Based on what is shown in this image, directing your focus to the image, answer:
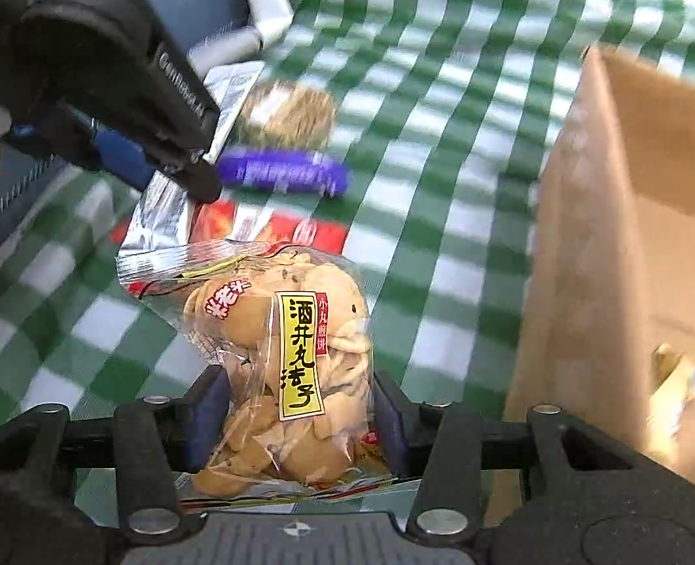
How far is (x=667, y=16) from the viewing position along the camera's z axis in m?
0.39

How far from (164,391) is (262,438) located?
134mm

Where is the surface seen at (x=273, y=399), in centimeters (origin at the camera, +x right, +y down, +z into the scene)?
(-1.9, 3.1, 12.5)

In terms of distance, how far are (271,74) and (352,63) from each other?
0.280 ft

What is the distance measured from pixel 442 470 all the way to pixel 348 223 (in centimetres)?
26.7

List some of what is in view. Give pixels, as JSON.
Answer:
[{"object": "clear cracker bag", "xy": [284, 349]}]

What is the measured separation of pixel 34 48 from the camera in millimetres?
105

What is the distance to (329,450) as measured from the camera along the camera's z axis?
0.403 feet

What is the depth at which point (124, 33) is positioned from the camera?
0.11m

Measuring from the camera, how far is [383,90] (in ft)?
1.45

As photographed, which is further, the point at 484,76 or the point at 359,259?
the point at 484,76

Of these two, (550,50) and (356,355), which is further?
(550,50)

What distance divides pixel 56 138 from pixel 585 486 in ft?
0.74

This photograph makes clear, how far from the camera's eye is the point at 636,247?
14.5cm

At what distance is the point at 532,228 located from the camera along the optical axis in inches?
13.59

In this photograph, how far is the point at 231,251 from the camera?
0.506 ft

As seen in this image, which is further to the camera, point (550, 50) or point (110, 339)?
point (550, 50)

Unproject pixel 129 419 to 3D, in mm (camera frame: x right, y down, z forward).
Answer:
(-41, 27, 84)
